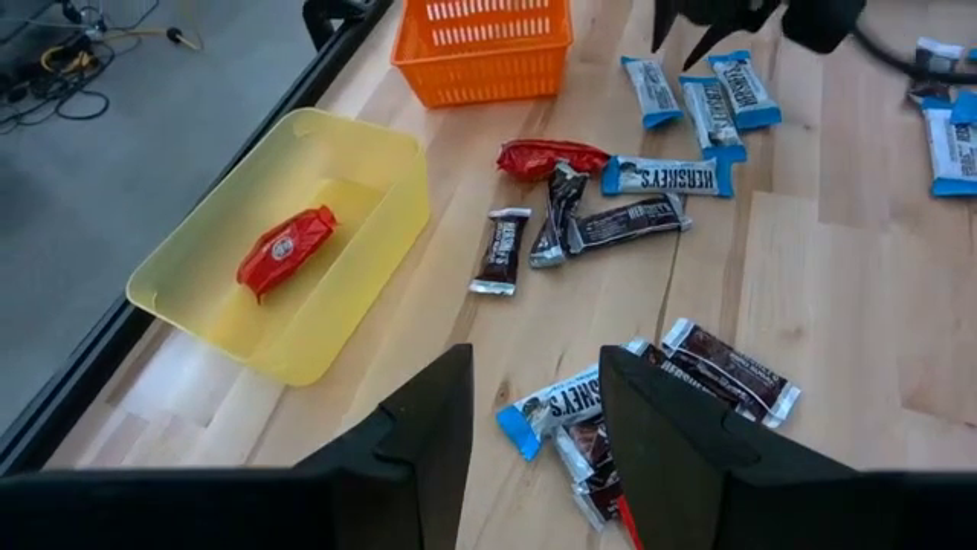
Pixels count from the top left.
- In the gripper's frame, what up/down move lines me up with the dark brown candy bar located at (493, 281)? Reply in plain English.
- Move 6.2 centimetres down.
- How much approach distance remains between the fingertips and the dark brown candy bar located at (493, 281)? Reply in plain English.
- Around 22.4 centimetres forward.
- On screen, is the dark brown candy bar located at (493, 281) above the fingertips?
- Yes.
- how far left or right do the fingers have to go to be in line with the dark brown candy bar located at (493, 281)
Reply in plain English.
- Just about 1.0 centimetres to the left.
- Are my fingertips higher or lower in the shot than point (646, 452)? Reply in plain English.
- The fingertips are higher in the shot.
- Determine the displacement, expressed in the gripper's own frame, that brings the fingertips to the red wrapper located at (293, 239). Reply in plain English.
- The gripper should go 15.9 centimetres to the left, 4.2 centimetres down and 25.9 centimetres forward.
